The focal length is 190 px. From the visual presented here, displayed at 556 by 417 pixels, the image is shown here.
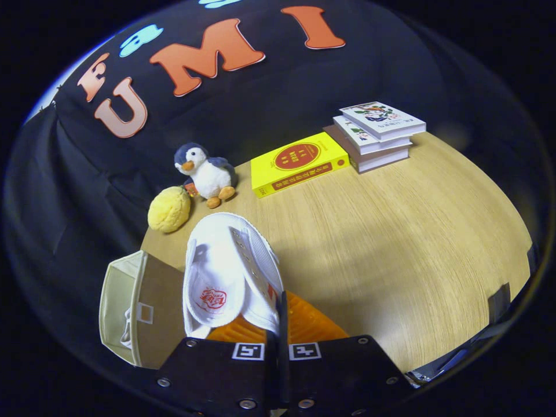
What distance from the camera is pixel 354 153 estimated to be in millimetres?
422

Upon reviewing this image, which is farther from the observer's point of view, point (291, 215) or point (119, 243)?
point (119, 243)

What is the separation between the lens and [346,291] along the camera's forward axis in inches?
10.29

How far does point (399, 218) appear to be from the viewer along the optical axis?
0.303 meters

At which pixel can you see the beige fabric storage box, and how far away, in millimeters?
[131,307], 179 millimeters

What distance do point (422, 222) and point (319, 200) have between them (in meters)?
0.225

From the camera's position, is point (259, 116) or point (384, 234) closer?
point (384, 234)

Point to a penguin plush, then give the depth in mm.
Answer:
(204, 173), 510 mm

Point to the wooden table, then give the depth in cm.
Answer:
(392, 243), 28.0 cm

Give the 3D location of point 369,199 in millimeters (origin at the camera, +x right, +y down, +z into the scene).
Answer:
(187, -23, 360)

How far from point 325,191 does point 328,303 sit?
0.894 feet

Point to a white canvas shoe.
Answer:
[230, 275]

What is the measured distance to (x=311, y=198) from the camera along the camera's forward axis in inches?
16.70

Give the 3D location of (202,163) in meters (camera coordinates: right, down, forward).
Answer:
(-0.214, -0.150, 0.504)

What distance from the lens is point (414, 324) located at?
0.555 feet

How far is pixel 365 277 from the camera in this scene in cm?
26.3

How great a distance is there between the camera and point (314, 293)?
10.98 inches

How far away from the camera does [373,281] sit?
25.2 cm

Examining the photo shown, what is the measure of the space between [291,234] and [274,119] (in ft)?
1.641

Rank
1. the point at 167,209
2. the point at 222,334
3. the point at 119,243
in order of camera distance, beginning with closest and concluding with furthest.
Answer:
the point at 222,334 → the point at 167,209 → the point at 119,243

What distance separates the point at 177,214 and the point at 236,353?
0.562 m
